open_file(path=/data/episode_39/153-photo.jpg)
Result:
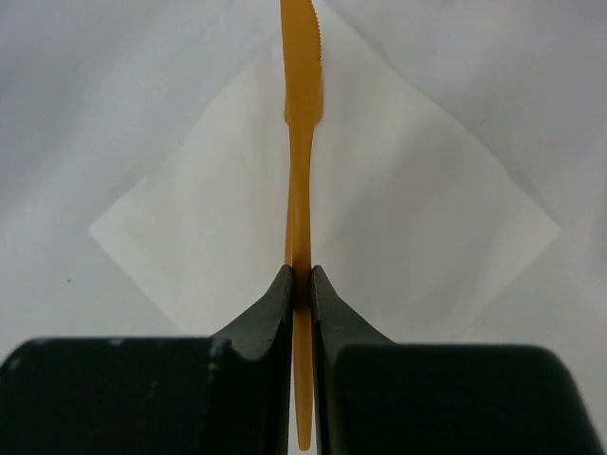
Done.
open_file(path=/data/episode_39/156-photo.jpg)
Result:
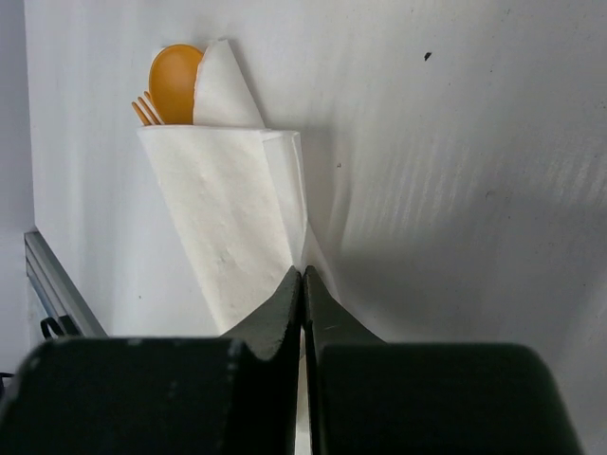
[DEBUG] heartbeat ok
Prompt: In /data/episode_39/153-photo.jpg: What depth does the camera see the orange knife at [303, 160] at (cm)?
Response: 14.6

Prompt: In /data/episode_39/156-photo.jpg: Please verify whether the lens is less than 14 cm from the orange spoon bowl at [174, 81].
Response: No.

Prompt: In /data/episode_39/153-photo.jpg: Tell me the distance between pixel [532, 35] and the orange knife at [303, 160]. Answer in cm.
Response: 15.4

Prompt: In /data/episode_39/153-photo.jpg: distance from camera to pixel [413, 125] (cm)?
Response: 20.7

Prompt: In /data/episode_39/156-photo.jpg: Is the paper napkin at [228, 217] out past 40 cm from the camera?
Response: No.

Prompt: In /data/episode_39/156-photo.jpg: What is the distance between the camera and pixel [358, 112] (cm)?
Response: 13.4

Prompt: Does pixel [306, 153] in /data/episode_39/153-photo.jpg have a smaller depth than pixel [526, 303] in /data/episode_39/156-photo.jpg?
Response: No.

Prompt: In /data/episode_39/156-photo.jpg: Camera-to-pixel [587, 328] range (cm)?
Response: 9.4

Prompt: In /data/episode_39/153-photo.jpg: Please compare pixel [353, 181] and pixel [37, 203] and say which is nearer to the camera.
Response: pixel [353, 181]

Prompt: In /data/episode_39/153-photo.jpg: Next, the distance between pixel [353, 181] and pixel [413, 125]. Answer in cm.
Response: 4.5

